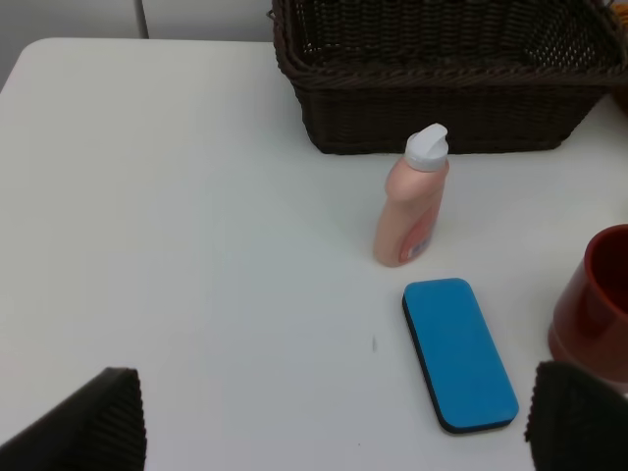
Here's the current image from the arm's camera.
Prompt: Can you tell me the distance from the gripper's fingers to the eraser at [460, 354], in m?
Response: 0.311m

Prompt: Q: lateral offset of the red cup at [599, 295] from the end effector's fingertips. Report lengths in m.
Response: 0.166m right

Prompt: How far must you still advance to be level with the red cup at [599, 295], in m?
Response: 0.217m

